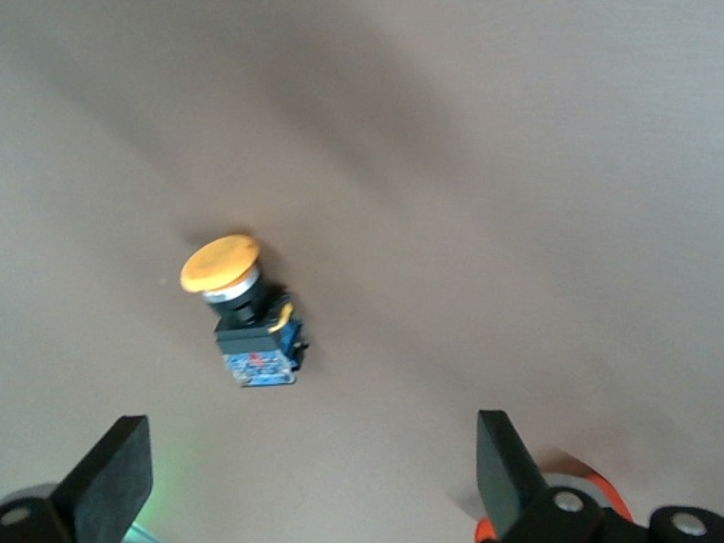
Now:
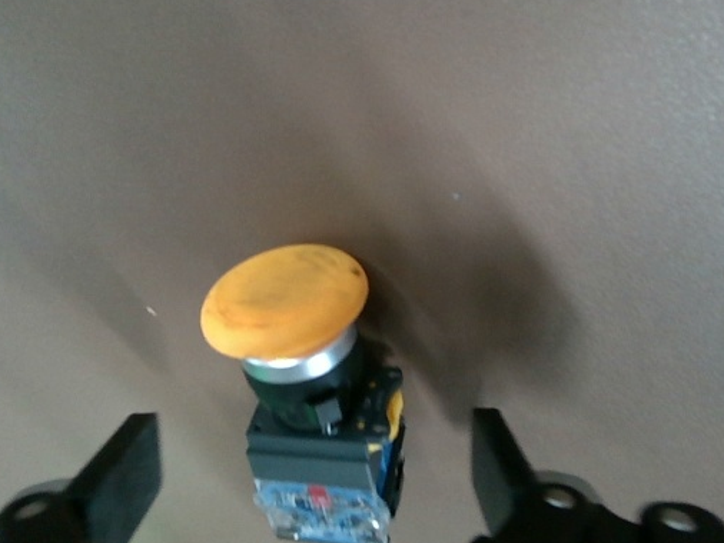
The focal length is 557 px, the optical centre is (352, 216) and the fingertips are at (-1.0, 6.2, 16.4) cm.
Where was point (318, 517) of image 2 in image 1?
[257, 371]
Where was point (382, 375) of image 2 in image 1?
[280, 296]
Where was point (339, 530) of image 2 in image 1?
[269, 376]
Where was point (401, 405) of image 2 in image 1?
[290, 309]
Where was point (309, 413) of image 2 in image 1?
[236, 315]
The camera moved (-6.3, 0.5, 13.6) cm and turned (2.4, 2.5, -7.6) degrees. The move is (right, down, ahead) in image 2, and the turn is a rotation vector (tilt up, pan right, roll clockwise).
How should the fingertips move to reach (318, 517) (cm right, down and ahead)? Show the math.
Same point in image 1: (257, 371)
Lens distortion: small
With the camera's turn undone = (257, 371) rotated by (-2.4, -2.5, 7.6) degrees = (209, 382)
Disparity in y = 382 − 517 = -135 px
Pixels from centre = 382 − 216 = 166 px
Depth = (focal length × move down − pixels from centre × move ahead) / disparity = (557 × 0.5 − 166 × 13.6) / (-135) = (278.5 − 2257.6) / (-135) = -1979.1 / (-135) = 14.7 cm
Right of the camera ≈ -0.9 cm
Down from the camera ≈ 8.1 cm
Offset = (right, down, depth) − fingertips = (-0.9, 8.1, 14.7) − (-1.0, 6.2, 16.4) = (0.1, 1.9, -1.7) cm
Between the fingers? maybe
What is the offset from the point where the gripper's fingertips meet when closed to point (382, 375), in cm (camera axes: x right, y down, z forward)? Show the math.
Same point in image 1: (280, 296)
Lens distortion: small
With the camera's turn undone = (280, 296) rotated by (-2.4, -2.5, 7.6) degrees = (243, 309)
Disparity in x = 243 − 382 = -139 px
Pixels from centre = 243 − 352 = -109 px
Depth = (focal length × move right − pixels from centre × move ahead) / disparity = (557 × (-6.3) − (-109) × 13.6) / (-139) = (-3509.1 − (-1482.4)) / (-139) = -2026.7 / (-139) = 14.6 cm
Right of the camera = (x − centre x) × depth / focal length = (382 − 352) × 14.6 / 557 = 0.8 cm
Down from the camera = (y − centre y) × depth / focal length = (375 − 216) × 14.6 / 557 = 4.2 cm
Offset = (right, down, depth) − fingertips = (0.8, 4.2, 14.6) − (-1.0, 6.2, 16.4) = (1.8, -2.0, -1.8) cm
Between the fingers? no
